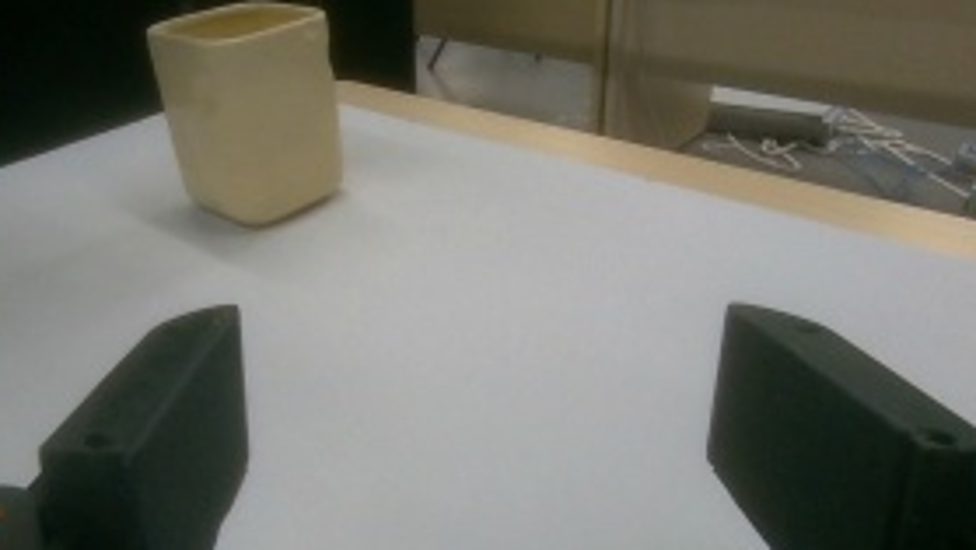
Looking at the cup, how wide is it? No need to be exact.
Answer:
Roughly 9 cm.
Find the depth of the cup. No need to be exact.
Answer:
The camera is 39 cm from the cup.
